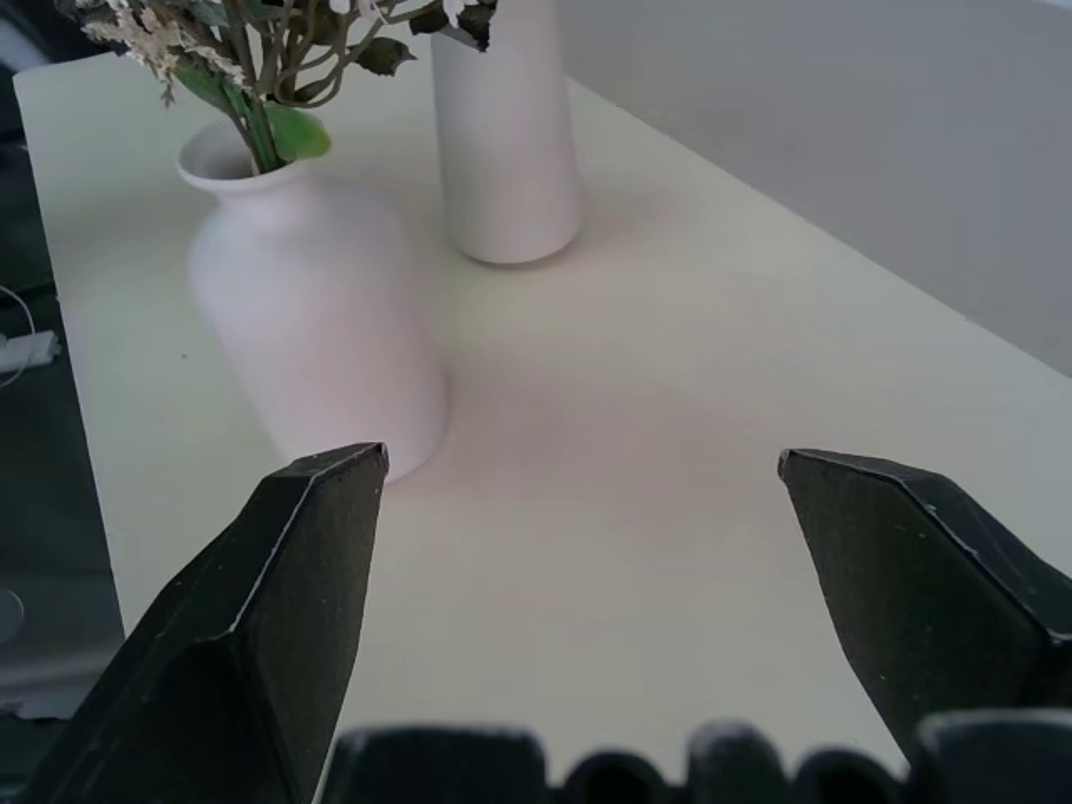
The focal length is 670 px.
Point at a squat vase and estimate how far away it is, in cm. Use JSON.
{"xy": [320, 302], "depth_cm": 21.1}
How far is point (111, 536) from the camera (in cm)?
27.5
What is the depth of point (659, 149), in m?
0.456
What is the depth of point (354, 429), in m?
0.250
